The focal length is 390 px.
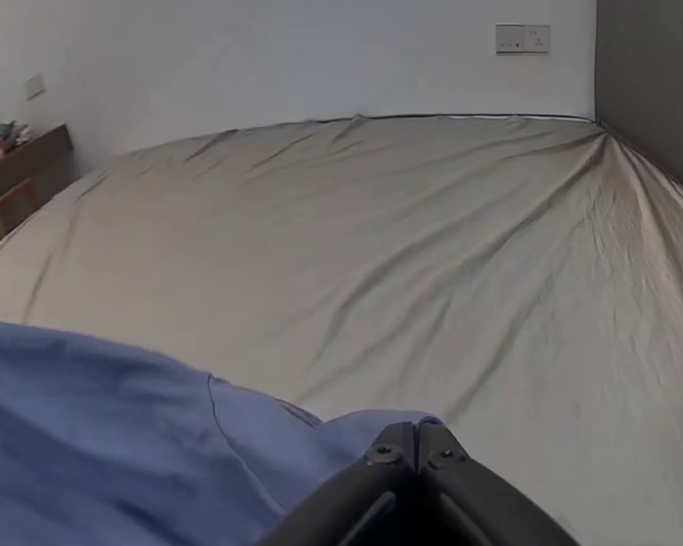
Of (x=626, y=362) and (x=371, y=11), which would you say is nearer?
(x=626, y=362)

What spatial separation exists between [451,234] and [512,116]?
2.515 feet

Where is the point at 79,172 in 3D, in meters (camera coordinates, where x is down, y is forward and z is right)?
(-0.481, 1.671, -1.340)

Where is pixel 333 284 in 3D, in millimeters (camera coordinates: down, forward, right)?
(15, 511, -11)

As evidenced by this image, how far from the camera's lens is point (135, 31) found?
121.1cm

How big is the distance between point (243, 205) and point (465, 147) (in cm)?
52.5

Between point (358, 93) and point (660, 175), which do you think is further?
point (358, 93)

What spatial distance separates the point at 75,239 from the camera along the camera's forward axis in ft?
2.770

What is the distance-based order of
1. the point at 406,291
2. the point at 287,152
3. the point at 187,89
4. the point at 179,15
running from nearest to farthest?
the point at 406,291 → the point at 287,152 → the point at 179,15 → the point at 187,89

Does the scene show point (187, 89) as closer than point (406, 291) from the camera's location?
No

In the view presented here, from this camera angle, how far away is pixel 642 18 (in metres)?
0.576

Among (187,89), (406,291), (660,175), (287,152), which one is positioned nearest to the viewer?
(406,291)

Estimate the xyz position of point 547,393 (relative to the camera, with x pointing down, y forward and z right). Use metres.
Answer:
(0.113, 0.309, 0.183)

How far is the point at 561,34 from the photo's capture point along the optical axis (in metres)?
0.921

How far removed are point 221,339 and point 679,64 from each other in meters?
0.920

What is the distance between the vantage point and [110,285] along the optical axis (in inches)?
24.71

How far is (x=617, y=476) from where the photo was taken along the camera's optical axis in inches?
8.86

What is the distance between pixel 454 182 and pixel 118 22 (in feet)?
4.838

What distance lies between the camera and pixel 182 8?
3.730 feet

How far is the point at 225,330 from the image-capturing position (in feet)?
1.559

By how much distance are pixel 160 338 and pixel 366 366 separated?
283 millimetres

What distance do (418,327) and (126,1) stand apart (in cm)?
161.9

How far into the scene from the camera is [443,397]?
0.336m
